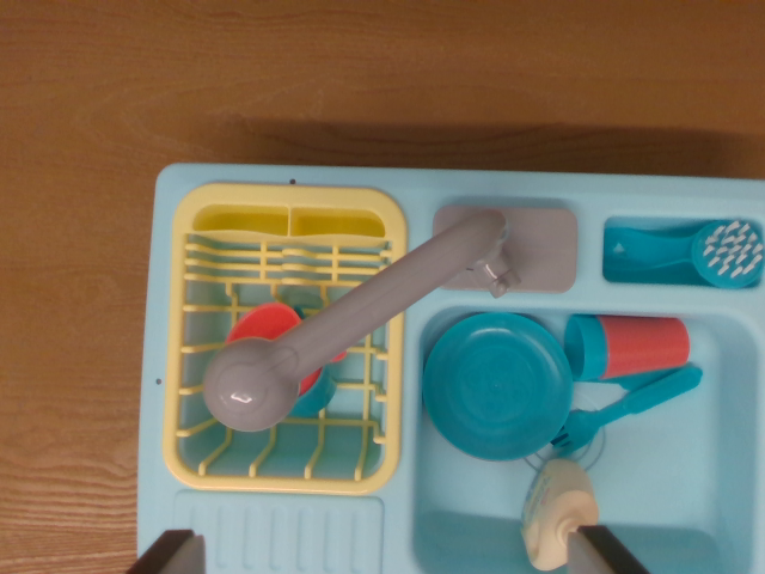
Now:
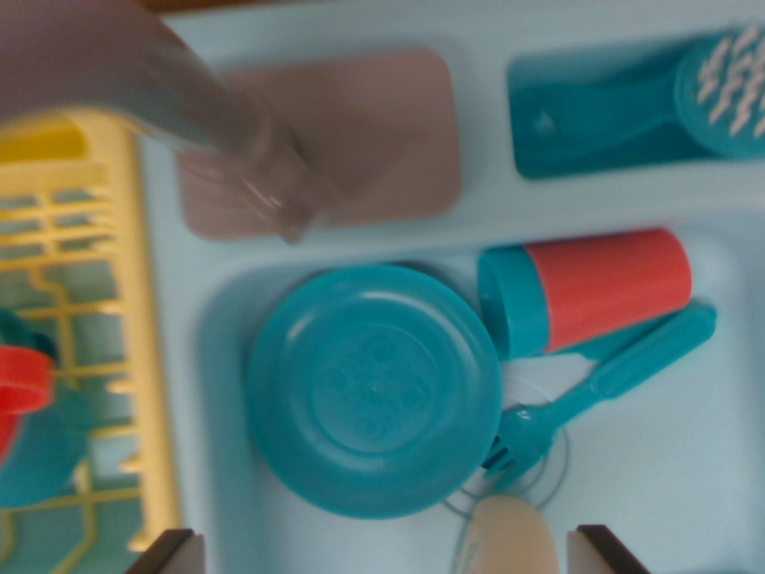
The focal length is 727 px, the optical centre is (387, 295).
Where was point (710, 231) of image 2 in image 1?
[704, 324]
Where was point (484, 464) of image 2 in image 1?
[552, 441]
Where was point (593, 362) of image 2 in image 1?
[626, 391]
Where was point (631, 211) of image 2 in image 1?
[661, 306]
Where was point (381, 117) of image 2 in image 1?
[541, 241]
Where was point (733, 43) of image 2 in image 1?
[726, 228]
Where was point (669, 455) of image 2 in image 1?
[665, 453]
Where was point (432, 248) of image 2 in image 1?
[550, 309]
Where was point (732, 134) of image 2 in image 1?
[719, 274]
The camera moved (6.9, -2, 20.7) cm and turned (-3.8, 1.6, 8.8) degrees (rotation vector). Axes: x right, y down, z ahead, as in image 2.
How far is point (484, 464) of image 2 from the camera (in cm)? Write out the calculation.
Match in image 1: (552, 441)
Lens distortion: small
Corrected for the turn = (552, 441) rotated by (3.8, -1.6, -8.8) degrees = (546, 366)
Shift in y = 366 - 464 = -98 px
Pixels from centre = 366 - 295 = 71 px
Depth = (focal length × move down - pixels from centre × move ahead) / shift = (727 × (-2) - 71 × 20.7) / (-98) = (-1454 - 1469.7) / (-98) = -2923.7 / (-98) = 29.8 cm
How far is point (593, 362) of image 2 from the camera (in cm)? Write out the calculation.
Match in image 1: (626, 391)
Lens distortion: small
Corrected for the turn = (626, 391) rotated by (3.8, -1.6, -8.8) degrees = (611, 306)
Shift in y = 306 - 362 = -56 px
Pixels from centre = 306 - 295 = 11 px
Depth = (focal length × move down - pixels from centre × move ahead) / shift = (727 × (-2) - 11 × 20.7) / (-56) = (-1454 - 227.7) / (-56) = -1681.7 / (-56) = 30.0 cm
